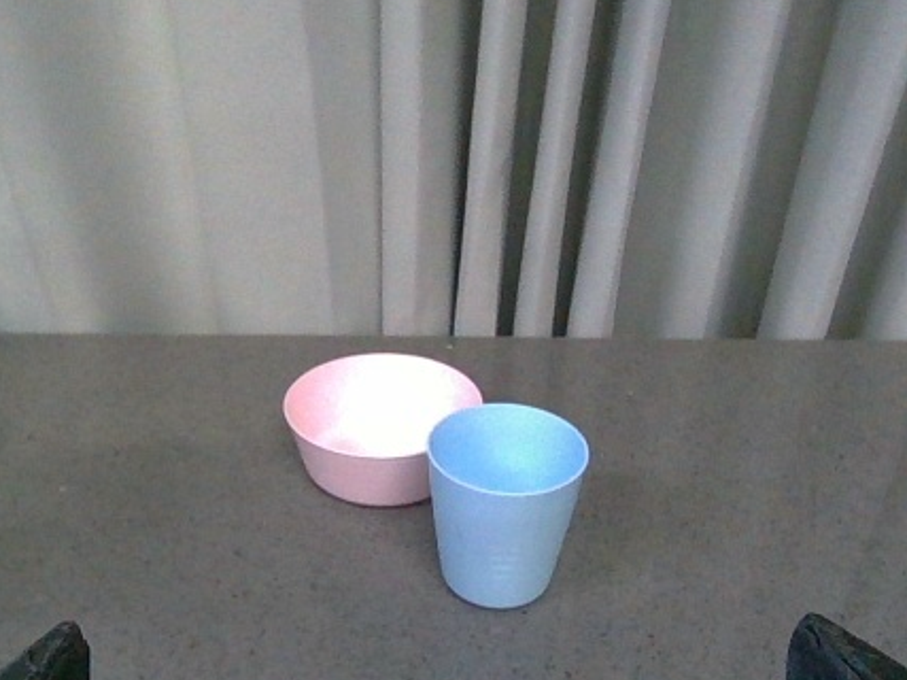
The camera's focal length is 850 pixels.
<question>Is the cup at x=508, y=462 left or right of the gripper, and by how much in inches?</question>
<answer>Right: 2.6 inches.</answer>
<question>After going 8.3 inches forward, am I still short of the cup at x=508, y=462? True or false?</question>
<answer>True.</answer>
